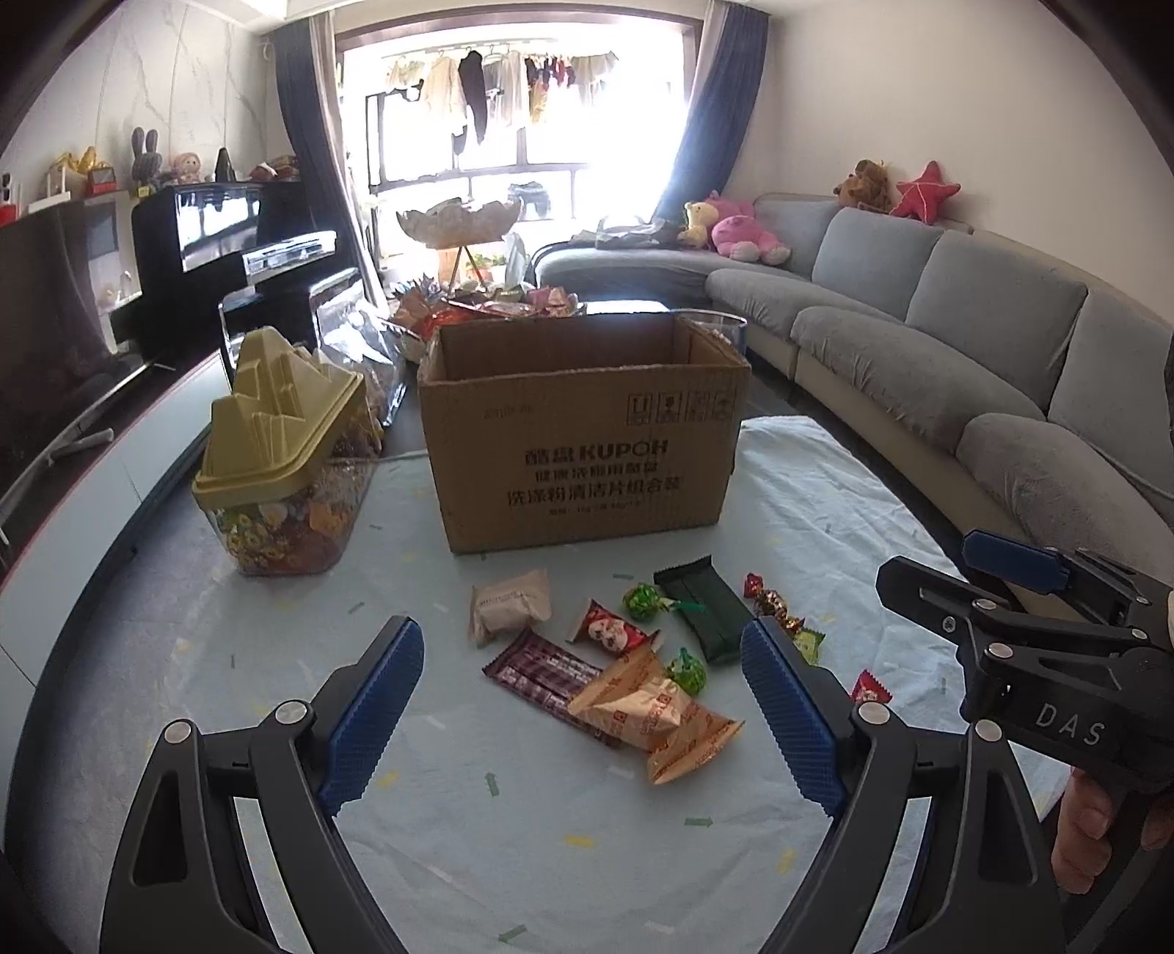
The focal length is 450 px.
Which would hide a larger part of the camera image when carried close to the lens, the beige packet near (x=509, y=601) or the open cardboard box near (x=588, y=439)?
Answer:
The open cardboard box.
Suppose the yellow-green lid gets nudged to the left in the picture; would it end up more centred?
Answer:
No.
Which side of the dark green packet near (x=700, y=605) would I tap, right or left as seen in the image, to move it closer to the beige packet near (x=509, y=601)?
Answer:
Right.
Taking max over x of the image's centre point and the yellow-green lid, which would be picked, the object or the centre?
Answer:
The centre.
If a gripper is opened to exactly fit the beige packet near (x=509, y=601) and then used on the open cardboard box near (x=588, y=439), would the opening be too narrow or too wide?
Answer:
Too narrow.
